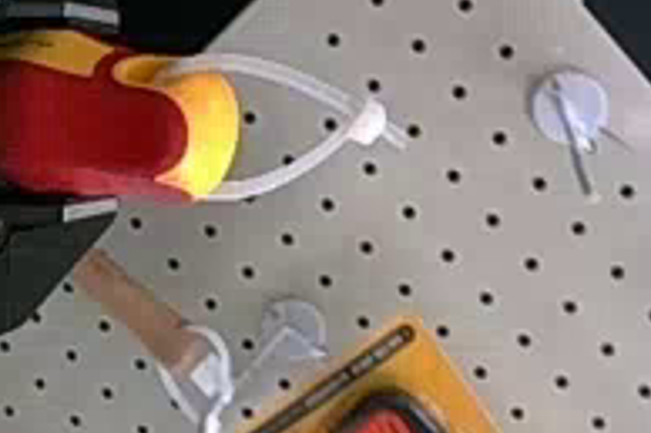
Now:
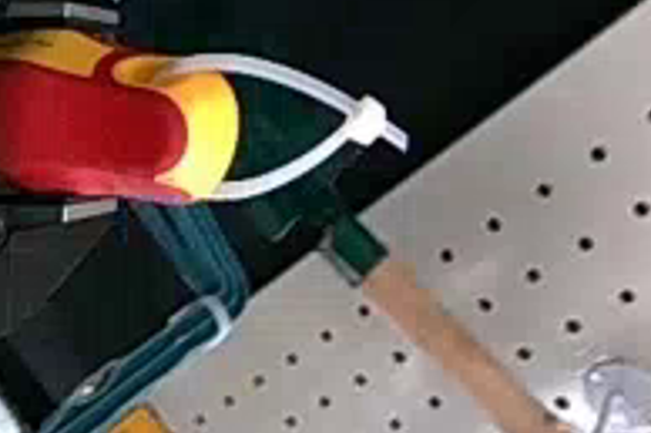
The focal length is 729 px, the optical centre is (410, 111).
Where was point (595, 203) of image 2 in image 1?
[254, 159]
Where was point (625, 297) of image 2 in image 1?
[286, 239]
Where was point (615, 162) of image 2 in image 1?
[265, 123]
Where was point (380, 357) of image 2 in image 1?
[86, 329]
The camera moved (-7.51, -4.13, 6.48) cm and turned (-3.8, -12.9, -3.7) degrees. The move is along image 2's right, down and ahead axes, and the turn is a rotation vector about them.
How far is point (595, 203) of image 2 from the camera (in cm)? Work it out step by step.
In image 1: (254, 159)
Lens distortion: small
Without the rotation = (254, 159) rotated by (3.8, 12.9, 3.7) degrees = (419, 105)
Parallax in x = 419 − 595 = -176 px
Pixels from centre = 419 − 410 = 9 px
Depth = (focal length × move right − pixels from centre × move ahead) / parallax = (729 × (-7.51) − 9 × 6.48) / (-176) = (-5474.79 − 58.32) / (-176) = -5533.11 / (-176) = 31.4 cm
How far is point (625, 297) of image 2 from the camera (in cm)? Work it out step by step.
In image 1: (286, 239)
Lens distortion: small
Without the rotation = (286, 239) rotated by (3.8, 12.9, 3.7) degrees = (445, 185)
Parallax in x = 445 − 625 = -180 px
Pixels from centre = 445 − 410 = 35 px
Depth = (focal length × move right − pixels from centre × move ahead) / parallax = (729 × (-7.51) − 35 × 6.48) / (-180) = (-5474.79 − 226.8) / (-180) = -5701.59 / (-180) = 31.7 cm
